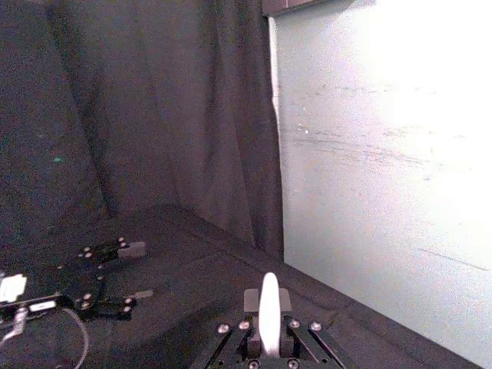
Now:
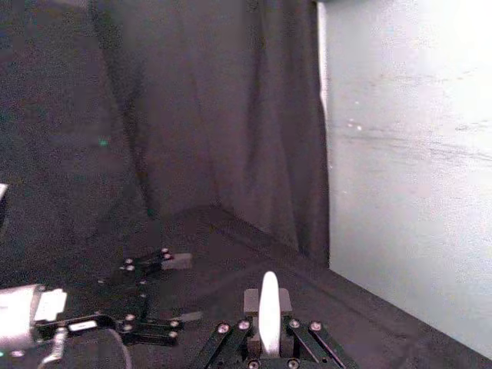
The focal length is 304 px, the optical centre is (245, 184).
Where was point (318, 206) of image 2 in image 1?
[272, 204]
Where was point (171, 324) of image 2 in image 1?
[126, 300]
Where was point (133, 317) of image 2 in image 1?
[90, 296]
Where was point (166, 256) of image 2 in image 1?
[122, 244]
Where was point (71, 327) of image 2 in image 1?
[31, 307]
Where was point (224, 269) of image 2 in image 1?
[179, 261]
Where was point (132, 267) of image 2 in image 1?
[90, 255]
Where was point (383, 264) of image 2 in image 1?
[330, 256]
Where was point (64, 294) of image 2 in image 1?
[24, 279]
